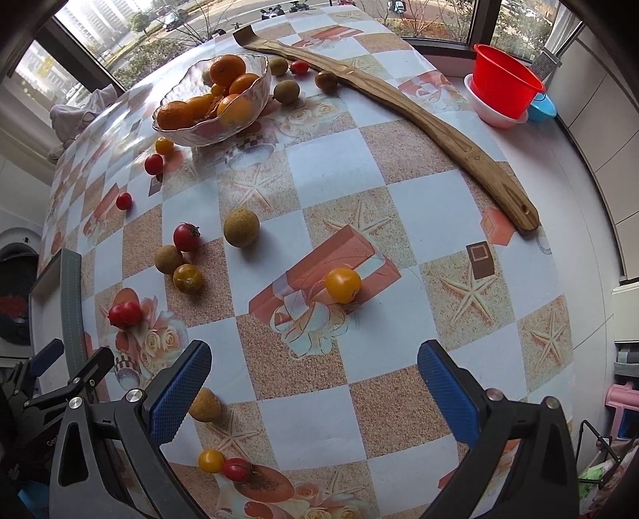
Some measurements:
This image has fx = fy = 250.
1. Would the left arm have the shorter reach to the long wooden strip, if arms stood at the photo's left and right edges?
no
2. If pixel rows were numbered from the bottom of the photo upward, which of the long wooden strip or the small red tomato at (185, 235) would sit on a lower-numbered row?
the small red tomato
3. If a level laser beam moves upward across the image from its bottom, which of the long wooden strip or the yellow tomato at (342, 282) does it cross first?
the yellow tomato
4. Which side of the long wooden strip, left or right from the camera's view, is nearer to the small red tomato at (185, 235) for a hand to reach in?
left
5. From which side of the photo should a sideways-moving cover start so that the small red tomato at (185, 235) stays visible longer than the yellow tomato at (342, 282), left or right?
right
